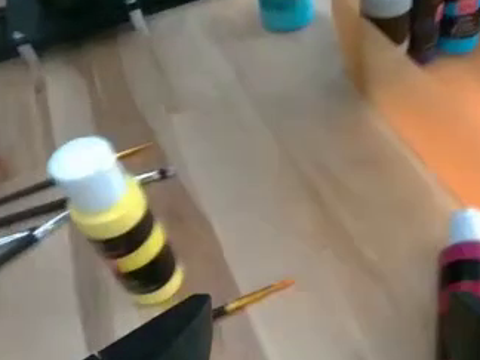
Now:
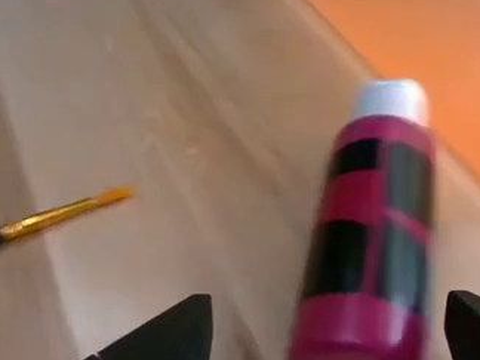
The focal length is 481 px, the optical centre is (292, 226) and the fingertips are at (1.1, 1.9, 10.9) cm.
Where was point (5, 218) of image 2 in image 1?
[224, 300]
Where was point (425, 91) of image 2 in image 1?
out of view
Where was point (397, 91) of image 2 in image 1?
[479, 221]
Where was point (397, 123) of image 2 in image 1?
out of view
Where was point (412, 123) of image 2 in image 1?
out of view
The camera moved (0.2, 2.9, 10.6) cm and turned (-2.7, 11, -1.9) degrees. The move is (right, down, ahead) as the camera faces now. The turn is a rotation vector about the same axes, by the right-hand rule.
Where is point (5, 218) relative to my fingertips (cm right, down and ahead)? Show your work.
In image 1: (224, 300)
Lens distortion: small
Without the rotation = (224, 300) rotated by (2.7, -11, 1.9) degrees = (124, 276)
Disparity in x = 124 - 5 = 119 px
Pixels from centre = 124 - 292 = -168 px
Depth = (focal length · move right - pixels from centre · move ahead) / disparity = (481 · 0.2 - (-168) · 10.6) / 119 = (96.2 - (-1780.8)) / 119 = 1877 / 119 = 15.8 cm
Right of the camera = (x - centre x) · depth / focal length = (5 - 292) · 15.8 / 481 = -9.4 cm
Down from the camera = (y - centre y) · depth / focal length = (218 - 226) · 15.8 / 481 = -0.3 cm
Offset = (right, down, depth) - fingertips = (-9.4, -0.3, 15.8) - (1.1, 1.9, 10.9) = (-10.5, -2.2, 4.9) cm
Between the fingers? no
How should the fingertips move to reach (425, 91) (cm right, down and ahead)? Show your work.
In image 1: out of view, so can't triangulate
Depth by eye ≈ 18.1 cm
Right of the camera = (x - centre x) · depth / focal length = (425 - 292) · 18.1 / 481 = 5.0 cm
Down from the camera = (y - centre y) · depth / focal length = (91 - 226) · 18.1 / 481 = -5.1 cm
Offset = (right, down, depth) - fingertips = (5.0, -5.1, 18.1) - (1.1, 1.9, 10.9) = (3.9, -7.0, 7.2) cm
Between the fingers? no
